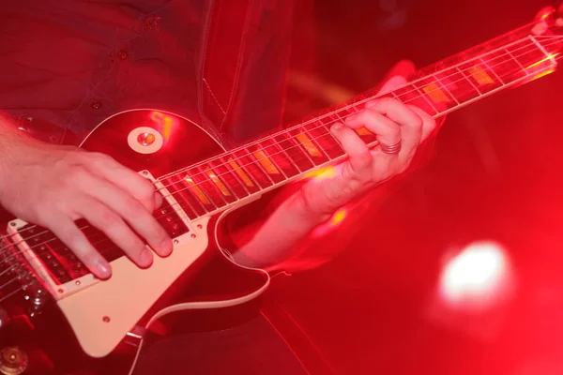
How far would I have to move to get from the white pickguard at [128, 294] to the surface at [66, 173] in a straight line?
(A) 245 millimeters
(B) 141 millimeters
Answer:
B
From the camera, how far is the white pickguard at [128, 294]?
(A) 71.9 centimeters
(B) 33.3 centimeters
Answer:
A
